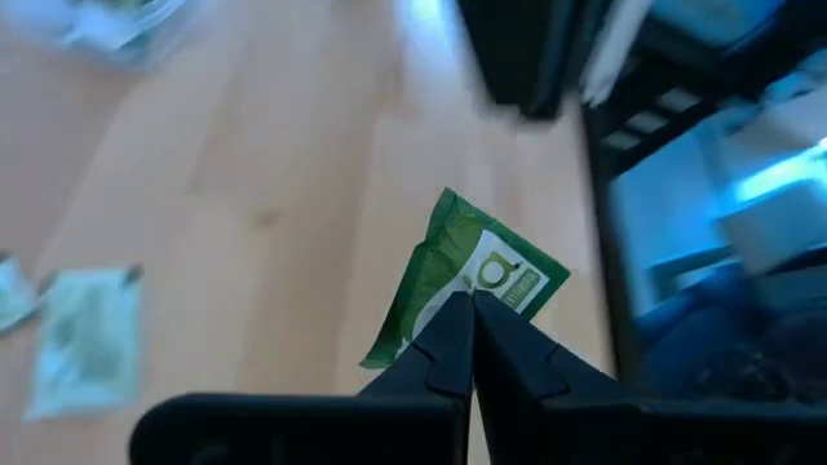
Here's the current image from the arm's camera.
[request] Is the white sachet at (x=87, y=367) a place that the green packet reaches by moving closer to the camera or farther from the camera? Answer in JSON.
[reply] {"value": "farther"}
[request] Which direction, right or left, gets the white sachet over to the green packet? Answer in JSON.
[reply] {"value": "right"}
[request] For reaching the green packet, does the white sachet go up or down in the picture? Answer in JSON.
[reply] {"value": "up"}
